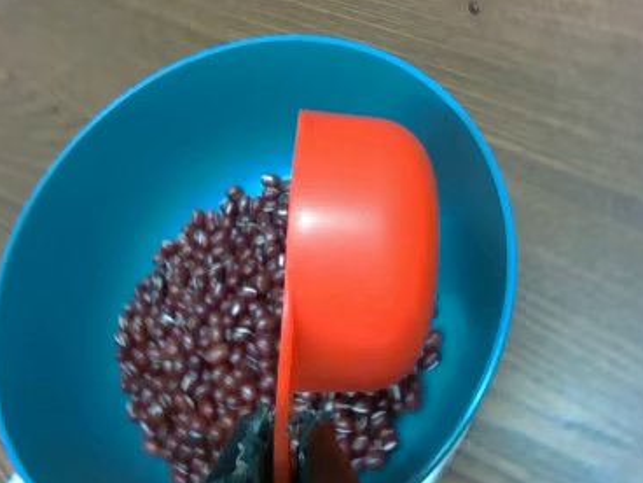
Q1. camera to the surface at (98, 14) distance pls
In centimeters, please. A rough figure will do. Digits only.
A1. 41

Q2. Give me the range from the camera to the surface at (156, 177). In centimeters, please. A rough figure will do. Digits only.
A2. 23

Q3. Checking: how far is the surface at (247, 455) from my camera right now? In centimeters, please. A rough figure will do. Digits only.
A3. 8

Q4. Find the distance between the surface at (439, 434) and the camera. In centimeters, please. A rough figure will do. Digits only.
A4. 17

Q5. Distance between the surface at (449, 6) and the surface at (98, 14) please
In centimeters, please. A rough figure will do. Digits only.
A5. 26

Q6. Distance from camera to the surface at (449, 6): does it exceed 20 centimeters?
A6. Yes

